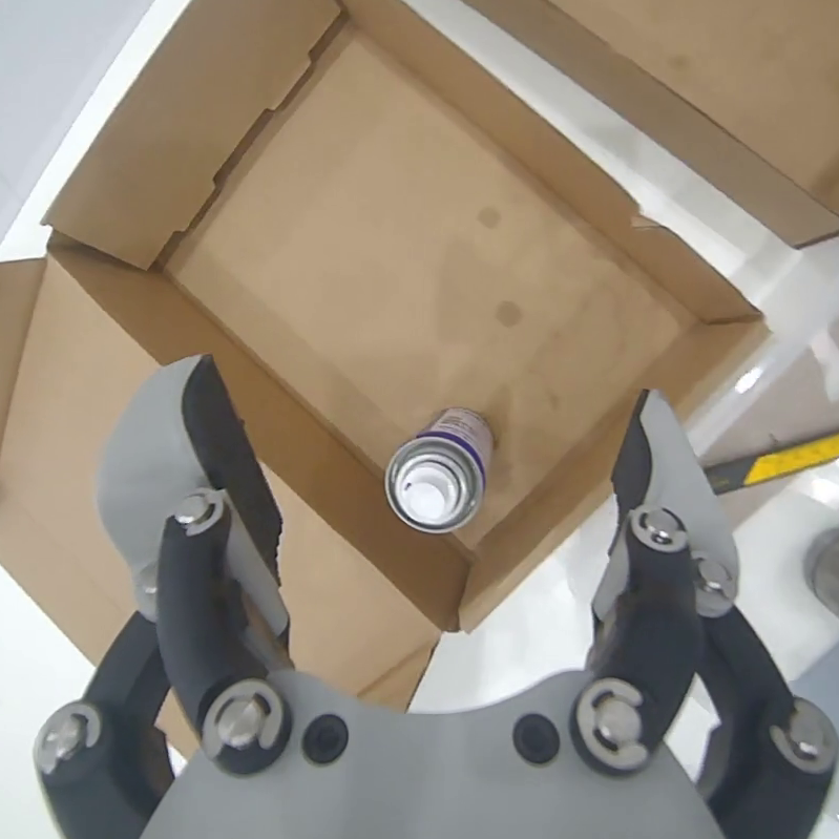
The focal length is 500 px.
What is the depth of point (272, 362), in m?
0.33
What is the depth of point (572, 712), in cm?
6.1
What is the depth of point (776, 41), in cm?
26.1
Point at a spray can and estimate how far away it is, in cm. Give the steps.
Location: (438, 470)
Opposite edges: (415, 437), (476, 510)
Span in the image = √((476 - 415)² + (510 - 437)²) = 95 px
True span ≈ 4.0 cm
Distance = focal length · true span / span in the image = 500 · 4.0 / 95 = 21.1 cm
